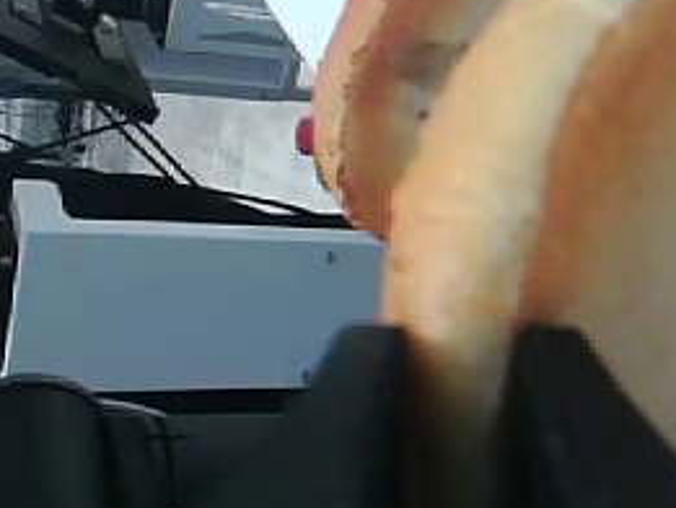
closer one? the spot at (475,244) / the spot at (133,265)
That's the spot at (475,244).
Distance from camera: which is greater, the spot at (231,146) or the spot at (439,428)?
I'd go with the spot at (231,146).
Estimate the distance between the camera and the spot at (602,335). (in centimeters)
I'd estimate 12.8 cm.
